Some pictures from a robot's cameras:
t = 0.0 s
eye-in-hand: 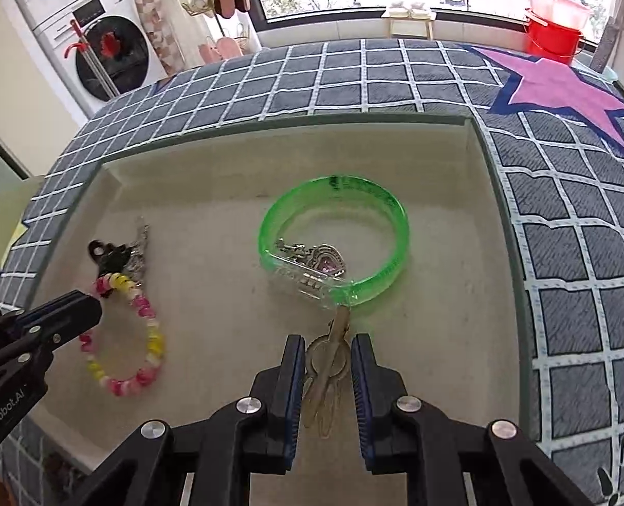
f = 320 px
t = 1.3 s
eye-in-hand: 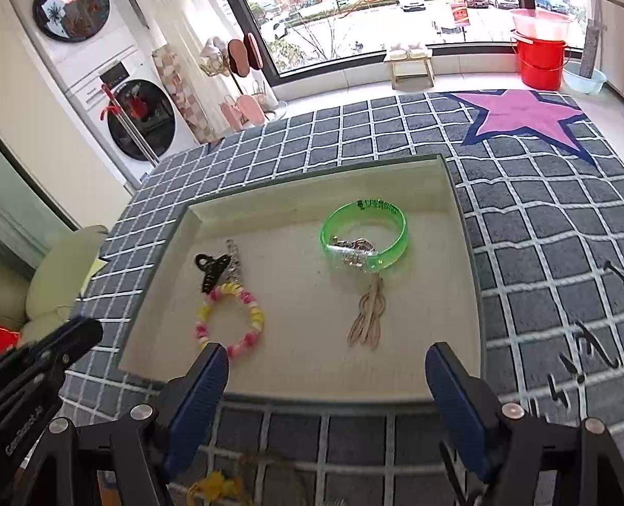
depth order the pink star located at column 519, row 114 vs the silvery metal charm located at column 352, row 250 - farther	pink star
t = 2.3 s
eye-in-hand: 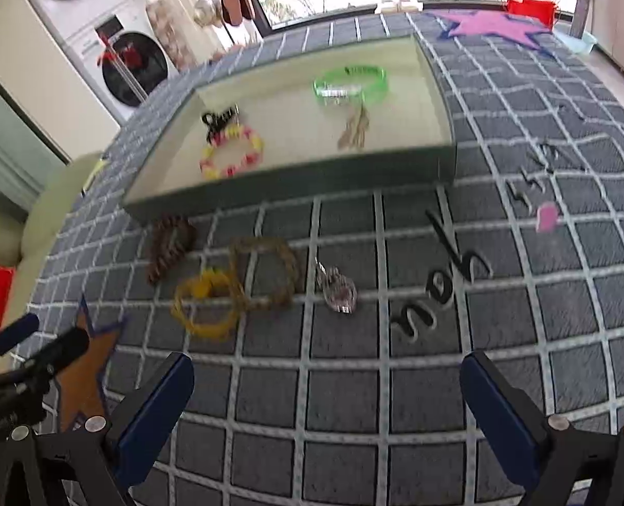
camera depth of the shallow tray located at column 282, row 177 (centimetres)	21.1
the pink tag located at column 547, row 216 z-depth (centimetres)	15.9
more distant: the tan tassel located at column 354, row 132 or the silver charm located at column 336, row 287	tan tassel
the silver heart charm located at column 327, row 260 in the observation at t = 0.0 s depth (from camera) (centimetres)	14.9
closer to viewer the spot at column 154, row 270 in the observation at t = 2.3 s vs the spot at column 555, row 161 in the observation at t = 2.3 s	spot at column 555, row 161 in the observation at t = 2.3 s
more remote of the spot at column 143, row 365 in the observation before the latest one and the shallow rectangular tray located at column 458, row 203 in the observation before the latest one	spot at column 143, row 365 in the observation before the latest one
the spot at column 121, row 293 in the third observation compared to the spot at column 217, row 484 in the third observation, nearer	spot at column 217, row 484 in the third observation
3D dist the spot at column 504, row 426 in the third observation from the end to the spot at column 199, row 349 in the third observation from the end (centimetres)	13.6
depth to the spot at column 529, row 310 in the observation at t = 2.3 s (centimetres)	13.7
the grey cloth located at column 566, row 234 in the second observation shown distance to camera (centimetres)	19.7
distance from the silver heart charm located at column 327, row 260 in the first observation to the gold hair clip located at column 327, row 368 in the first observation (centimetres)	5.0
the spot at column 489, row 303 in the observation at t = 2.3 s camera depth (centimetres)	14.7
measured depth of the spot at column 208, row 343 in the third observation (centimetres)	19.0
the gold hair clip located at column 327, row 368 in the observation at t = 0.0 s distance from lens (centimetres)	12.6
